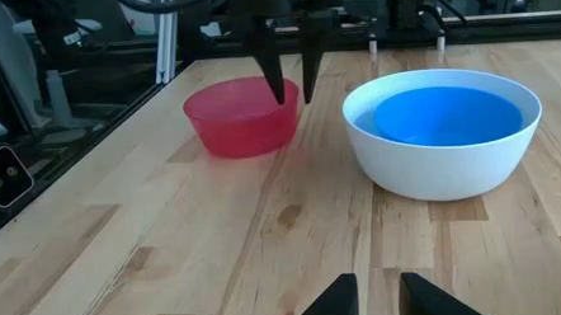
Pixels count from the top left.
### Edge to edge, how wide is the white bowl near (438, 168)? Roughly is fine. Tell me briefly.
It measures about 141 mm.

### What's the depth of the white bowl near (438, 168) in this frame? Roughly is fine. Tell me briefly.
I'd estimate 298 mm.

